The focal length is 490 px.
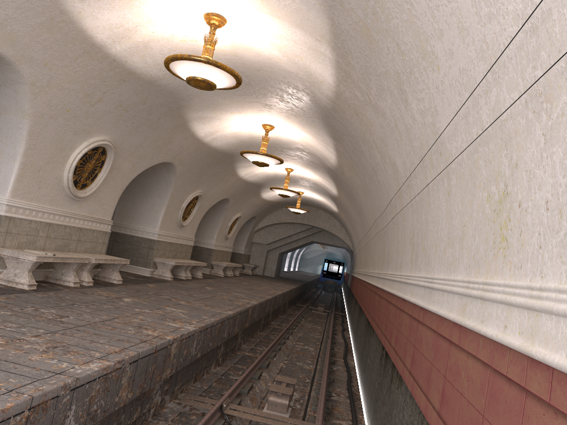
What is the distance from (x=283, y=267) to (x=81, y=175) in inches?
1424

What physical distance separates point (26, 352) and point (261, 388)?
16.7 ft

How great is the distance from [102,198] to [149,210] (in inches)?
133

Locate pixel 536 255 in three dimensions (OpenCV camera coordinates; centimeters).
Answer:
(95, 16, 185)

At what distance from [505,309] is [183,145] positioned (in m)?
9.93

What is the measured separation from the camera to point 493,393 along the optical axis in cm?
208

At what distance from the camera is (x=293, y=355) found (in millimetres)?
12058

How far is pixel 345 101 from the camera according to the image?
264 inches

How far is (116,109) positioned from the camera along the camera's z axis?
8.30 metres

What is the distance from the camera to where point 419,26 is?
10.5 ft

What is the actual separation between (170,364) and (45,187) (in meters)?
3.96

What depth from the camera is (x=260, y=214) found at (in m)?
23.9

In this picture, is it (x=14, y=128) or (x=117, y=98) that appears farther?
(x=117, y=98)

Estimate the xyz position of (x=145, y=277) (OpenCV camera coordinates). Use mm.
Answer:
(-3482, 1646, 12425)

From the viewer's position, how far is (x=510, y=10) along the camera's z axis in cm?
200

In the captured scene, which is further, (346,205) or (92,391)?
(346,205)

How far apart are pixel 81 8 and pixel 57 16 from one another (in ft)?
0.95

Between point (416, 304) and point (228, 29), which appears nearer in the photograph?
point (416, 304)

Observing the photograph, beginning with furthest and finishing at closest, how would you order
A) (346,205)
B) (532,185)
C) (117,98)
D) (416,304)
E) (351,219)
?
(351,219) → (346,205) → (117,98) → (416,304) → (532,185)

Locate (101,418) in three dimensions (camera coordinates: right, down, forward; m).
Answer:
(-1.53, 1.73, 4.12)

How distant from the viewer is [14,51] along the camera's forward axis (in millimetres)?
5884

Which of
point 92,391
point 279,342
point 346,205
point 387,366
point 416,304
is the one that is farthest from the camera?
point 346,205

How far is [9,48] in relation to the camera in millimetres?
5791
